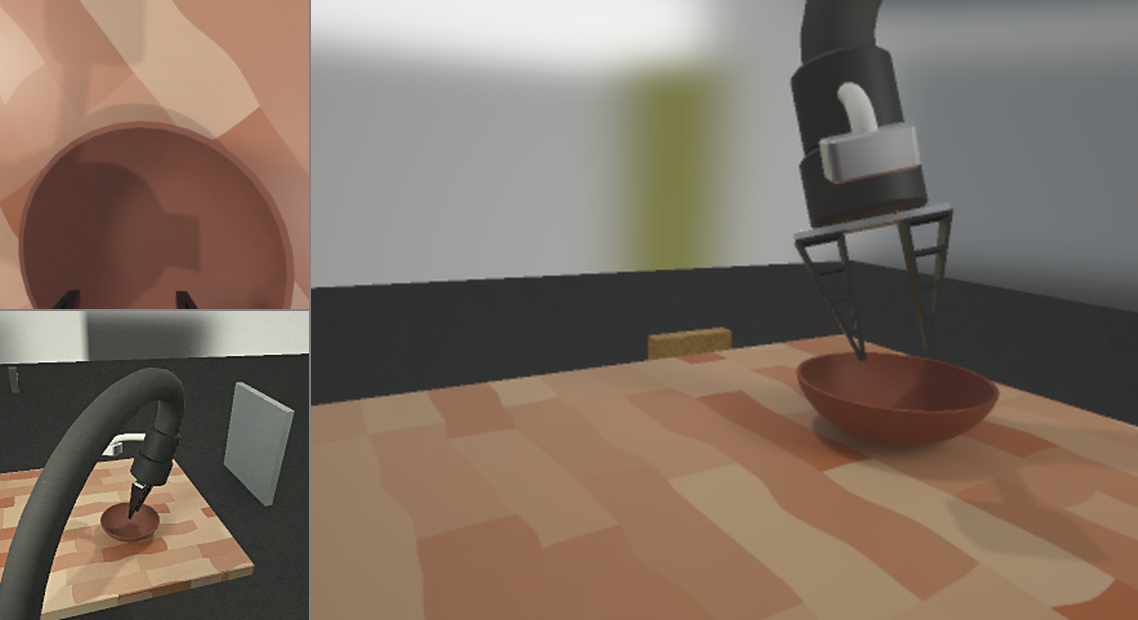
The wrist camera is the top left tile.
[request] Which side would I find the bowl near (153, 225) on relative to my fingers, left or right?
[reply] right
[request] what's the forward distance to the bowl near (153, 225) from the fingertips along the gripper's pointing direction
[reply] 5.0 centimeters
